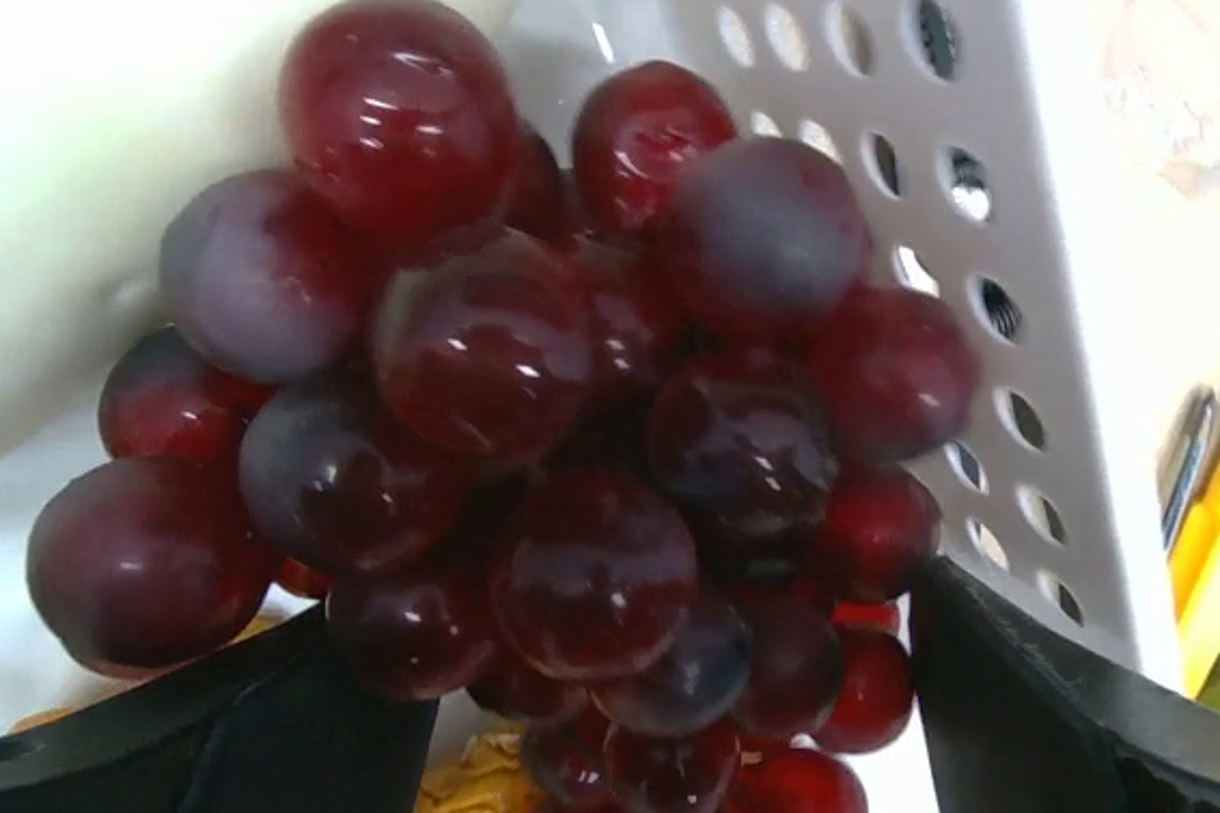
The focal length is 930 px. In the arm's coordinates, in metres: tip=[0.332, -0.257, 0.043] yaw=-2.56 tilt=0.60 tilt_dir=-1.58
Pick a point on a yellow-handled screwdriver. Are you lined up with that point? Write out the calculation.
Yellow-handled screwdriver: at (1218, 553)
Where the gripper would land if lowered straight down: (680, 569)
Offset right in the image ≈ 0.143 m
Offset up in the image ≈ -0.033 m
Image right, in the arm's axes = (cos(yaw), sin(yaw)) = (cos(-2.56), sin(-2.56)) = (-0.836, -0.549)
Image up, in the arm's axes = (-sin(yaw), cos(yaw)) = (0.549, -0.836)
Move = offset right * image right + offset up * image up = 0.143 * (-0.836, -0.549) + (-0.033) * (0.549, -0.836) = (-0.138, -0.051) m
New position = tip + move = (0.332, -0.257) + (-0.138, -0.051) = (0.194, -0.308) m
Length of the move = sqrt((-0.138)^2 + (-0.051)^2) = 0.147 m
Lined up (within 0.02 m)? 0.147 >= 0.02, so no
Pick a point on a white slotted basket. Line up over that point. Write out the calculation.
White slotted basket: at (869, 11)
Where the gripper would land if lowered straight down: (680, 569)
Offset right in the image ≈ 0.015 m
Offset up in the image ≈ 0.081 m
Image right, in the arm's axes = (cos(yaw), sin(yaw)) = (cos(-2.56), sin(-2.56)) = (-0.836, -0.549)
Image up, in the arm's axes = (-sin(yaw), cos(yaw)) = (0.549, -0.836)
Move = offset right * image right + offset up * image up = 0.015 * (-0.836, -0.549) + 0.081 * (0.549, -0.836) = (0.032, -0.076) m
New position = tip + move = (0.332, -0.257) + (0.032, -0.076) = (0.364, -0.333) m
Length of the move = sqrt(0.032^2 + (-0.076)^2) = 0.082 m
Lined up already (within 0.02 m)? 0.082 >= 0.02, so no
